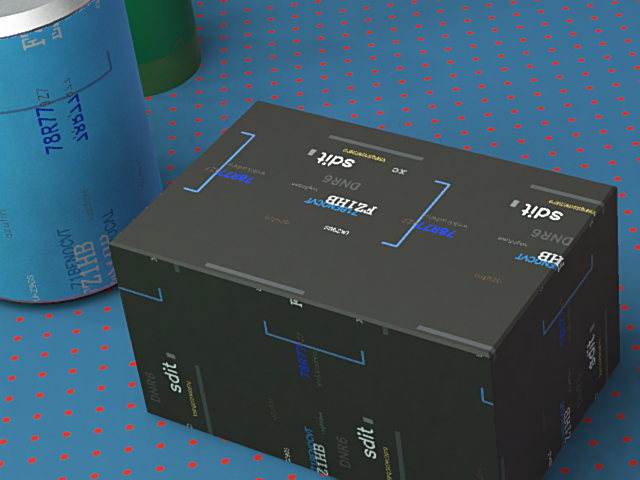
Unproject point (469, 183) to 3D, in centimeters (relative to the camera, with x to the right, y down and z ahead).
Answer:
(4.3, -1.6, 52.1)

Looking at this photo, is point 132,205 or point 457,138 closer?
point 132,205

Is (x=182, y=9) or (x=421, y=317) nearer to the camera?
(x=421, y=317)

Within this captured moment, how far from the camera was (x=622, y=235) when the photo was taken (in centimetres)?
60.3

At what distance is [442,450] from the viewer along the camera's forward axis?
49.4 centimetres

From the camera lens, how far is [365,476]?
519 mm

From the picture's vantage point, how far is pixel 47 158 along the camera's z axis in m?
0.569

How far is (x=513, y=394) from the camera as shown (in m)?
0.482

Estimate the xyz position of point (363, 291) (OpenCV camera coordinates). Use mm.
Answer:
(12, 14, 488)

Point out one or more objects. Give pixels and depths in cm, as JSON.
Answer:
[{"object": "box", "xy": [373, 301], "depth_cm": 48.4}]

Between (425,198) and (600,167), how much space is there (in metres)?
0.136

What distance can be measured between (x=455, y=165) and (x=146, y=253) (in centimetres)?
9.4

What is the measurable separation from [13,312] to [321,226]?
0.467 ft

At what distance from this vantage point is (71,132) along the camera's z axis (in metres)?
0.568

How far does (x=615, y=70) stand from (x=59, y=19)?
23.4 cm

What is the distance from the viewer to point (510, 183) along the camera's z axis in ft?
1.703

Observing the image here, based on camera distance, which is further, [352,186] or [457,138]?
[457,138]

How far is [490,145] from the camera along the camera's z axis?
2.143ft
